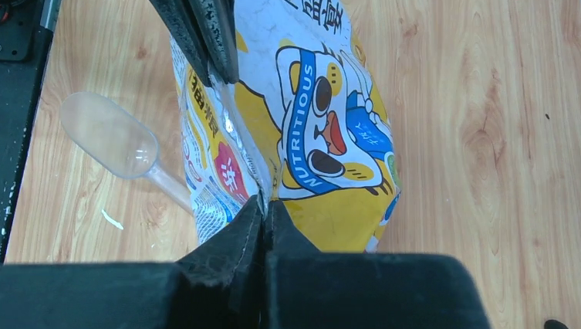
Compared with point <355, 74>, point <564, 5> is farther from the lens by 20.3 cm.
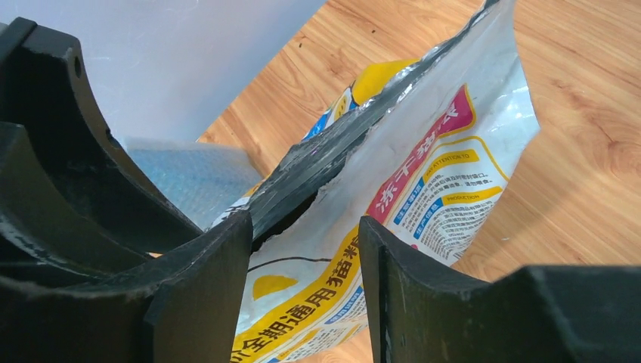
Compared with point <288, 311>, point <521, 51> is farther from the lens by 20.6 cm.
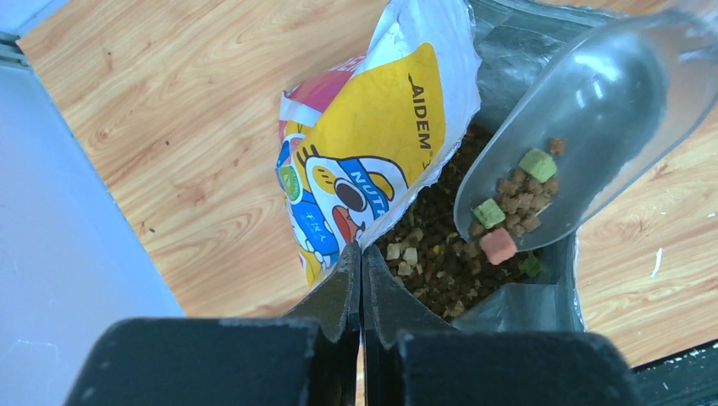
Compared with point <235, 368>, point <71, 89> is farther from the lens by 42.7 cm.
